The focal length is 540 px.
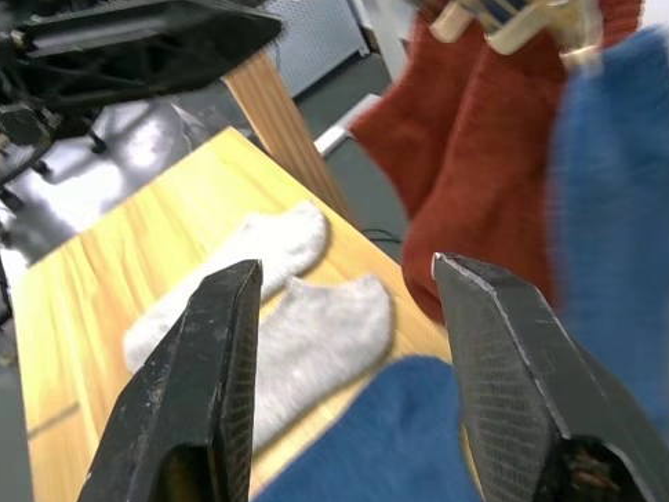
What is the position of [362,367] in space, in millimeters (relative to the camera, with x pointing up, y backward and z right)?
(-70, -328, 16)

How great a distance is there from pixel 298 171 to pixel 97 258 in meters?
0.220

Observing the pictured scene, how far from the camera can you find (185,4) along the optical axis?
137 mm

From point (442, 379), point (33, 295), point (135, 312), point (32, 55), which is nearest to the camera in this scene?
point (32, 55)

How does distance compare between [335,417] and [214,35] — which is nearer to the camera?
[214,35]

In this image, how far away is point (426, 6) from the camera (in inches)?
6.85

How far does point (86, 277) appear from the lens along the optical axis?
51.0cm

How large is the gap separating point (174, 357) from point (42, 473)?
0.382 metres

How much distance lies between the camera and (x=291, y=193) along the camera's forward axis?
47.6 cm

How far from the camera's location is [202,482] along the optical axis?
62 millimetres

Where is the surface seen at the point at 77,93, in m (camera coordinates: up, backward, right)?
(0.046, -0.151, -0.075)

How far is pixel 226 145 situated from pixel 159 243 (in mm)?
139

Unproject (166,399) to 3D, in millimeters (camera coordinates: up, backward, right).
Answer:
(-18, -64, -20)

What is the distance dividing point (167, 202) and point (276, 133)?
137 millimetres

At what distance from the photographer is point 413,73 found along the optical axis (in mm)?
209

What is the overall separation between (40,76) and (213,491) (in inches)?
5.22

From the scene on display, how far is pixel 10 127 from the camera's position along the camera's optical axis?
0.151 m

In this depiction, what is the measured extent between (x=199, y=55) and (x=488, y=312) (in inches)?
4.30

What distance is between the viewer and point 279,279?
1.320 feet

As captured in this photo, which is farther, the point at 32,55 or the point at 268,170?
the point at 268,170

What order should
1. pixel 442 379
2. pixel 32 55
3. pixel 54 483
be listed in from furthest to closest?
pixel 54 483
pixel 442 379
pixel 32 55

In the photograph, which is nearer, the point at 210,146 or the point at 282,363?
the point at 282,363

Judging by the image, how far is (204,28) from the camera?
14.0 centimetres
